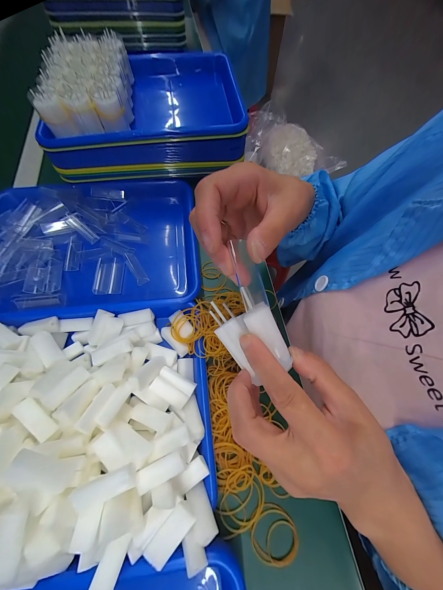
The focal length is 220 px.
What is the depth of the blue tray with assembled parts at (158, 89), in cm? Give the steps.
Opposite edges: (30, 94), (234, 76)
Actual size ~ 35.3 cm
Apparent size = sqrt((234 - 30)**2 + (94 - 76)**2) = 205 px
Depth = focal length * actual size / apparent size = 220 * 35.3 / 205 = 37.9 cm
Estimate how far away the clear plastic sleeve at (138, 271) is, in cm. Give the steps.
Opposite edges: (127, 252), (144, 284)
Actual size ~ 5.5 cm
Apparent size = sqrt((144 - 127)**2 + (284 - 252)**2) = 36 px
Depth = focal length * actual size / apparent size = 220 * 5.5 / 36 = 33.6 cm
